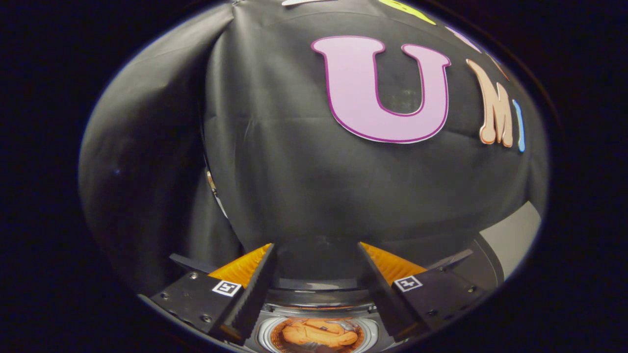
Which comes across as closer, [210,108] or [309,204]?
[210,108]

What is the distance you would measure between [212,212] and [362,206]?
0.336m

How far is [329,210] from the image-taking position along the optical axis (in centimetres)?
36.1

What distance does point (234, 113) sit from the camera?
9.72 inches

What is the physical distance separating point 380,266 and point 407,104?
302 millimetres

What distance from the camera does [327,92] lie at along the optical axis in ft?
0.820

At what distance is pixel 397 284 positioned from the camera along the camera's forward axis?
0.213 feet

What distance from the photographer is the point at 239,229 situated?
32.8 centimetres

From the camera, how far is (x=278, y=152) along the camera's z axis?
31.0cm

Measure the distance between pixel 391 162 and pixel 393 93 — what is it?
15.8 cm

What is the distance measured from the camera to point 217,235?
296mm

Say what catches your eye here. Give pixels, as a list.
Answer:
- orange garment (319,334)

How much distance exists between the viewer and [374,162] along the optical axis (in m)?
0.305

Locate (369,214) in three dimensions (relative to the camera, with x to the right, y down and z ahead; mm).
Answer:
(121, 87, 358)

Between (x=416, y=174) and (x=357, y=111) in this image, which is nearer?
(x=357, y=111)

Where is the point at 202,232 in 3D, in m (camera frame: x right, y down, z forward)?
(-0.247, 0.122, 0.266)

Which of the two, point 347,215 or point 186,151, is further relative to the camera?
point 347,215

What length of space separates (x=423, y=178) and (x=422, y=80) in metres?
0.243
